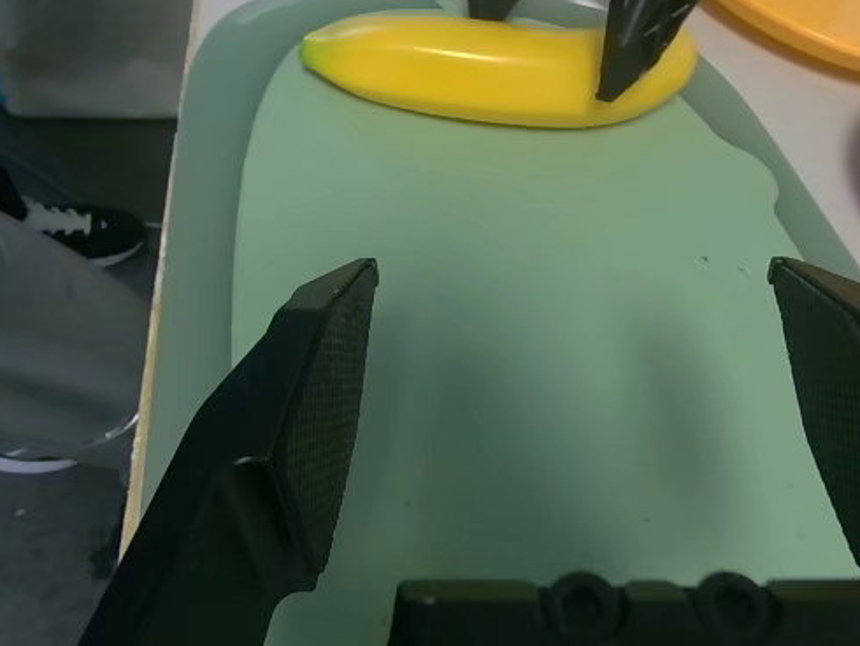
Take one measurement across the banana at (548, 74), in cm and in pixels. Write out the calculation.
Actual size ≈ 14.7 cm
Edge pixels: (302, 59), (685, 83)
Size in pixels = √((685 − 302)² + (83 − 59)²) = 384 px
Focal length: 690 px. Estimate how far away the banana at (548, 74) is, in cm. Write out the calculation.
Distance = focal length × actual size / size in pixels = 690 × 14.7 / 384 = 26.4 cm
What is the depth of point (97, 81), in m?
1.086
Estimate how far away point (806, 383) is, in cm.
11.3
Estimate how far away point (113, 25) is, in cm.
101.8
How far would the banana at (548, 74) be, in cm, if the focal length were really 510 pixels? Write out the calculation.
Distance = focal length × actual size / size in pixels = 510 × 14.7 / 384 = 19.5 cm
